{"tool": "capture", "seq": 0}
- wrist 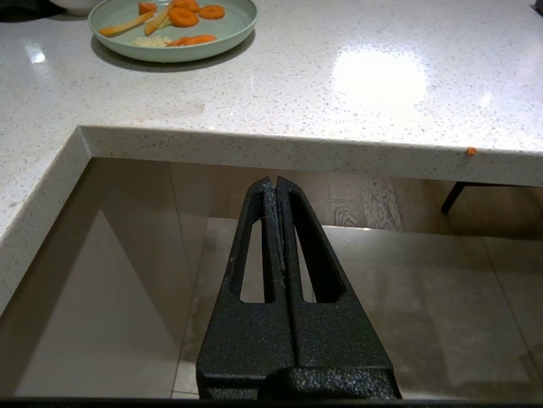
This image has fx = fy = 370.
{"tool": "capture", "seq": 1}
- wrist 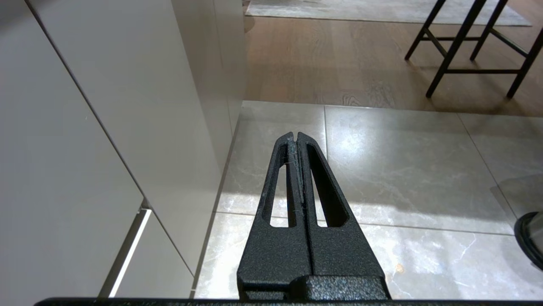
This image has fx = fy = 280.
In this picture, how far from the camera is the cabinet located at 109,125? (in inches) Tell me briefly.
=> Its depth is about 12 in.
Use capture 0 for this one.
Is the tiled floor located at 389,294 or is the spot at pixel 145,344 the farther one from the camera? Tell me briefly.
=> Farther: the tiled floor located at 389,294
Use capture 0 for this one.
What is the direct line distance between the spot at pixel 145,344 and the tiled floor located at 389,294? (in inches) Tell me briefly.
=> 33 in or so.
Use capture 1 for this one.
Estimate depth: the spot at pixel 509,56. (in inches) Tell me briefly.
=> Roughly 65 in.
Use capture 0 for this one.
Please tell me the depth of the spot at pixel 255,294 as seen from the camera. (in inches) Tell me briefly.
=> Depth: 45 in.
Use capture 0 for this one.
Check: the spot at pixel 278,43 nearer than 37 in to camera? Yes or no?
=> yes
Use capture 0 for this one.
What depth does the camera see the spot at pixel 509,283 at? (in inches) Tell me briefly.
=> 50 in, roughly.
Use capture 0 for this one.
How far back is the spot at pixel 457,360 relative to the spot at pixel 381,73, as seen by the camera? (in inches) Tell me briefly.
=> About 26 in.
